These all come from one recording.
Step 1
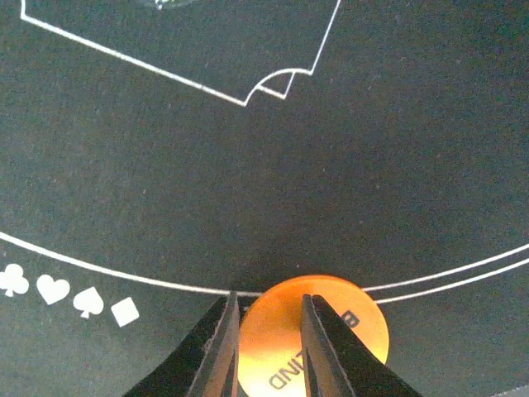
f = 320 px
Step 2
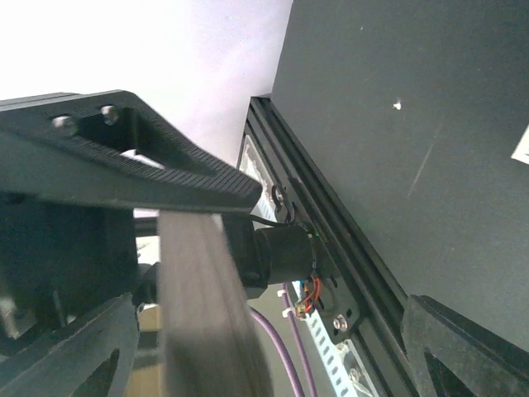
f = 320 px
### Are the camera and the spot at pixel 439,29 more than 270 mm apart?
no

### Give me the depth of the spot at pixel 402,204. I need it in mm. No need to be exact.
251

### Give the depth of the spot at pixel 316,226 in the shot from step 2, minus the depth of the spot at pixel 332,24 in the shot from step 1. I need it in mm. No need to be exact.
268

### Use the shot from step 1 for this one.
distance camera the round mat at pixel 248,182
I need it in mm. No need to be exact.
92

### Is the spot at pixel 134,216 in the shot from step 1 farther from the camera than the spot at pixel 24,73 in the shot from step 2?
no

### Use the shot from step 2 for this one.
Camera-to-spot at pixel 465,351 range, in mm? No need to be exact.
65

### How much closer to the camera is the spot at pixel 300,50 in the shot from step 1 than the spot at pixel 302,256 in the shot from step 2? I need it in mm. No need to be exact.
257

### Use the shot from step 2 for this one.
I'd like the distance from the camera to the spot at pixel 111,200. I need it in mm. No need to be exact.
91

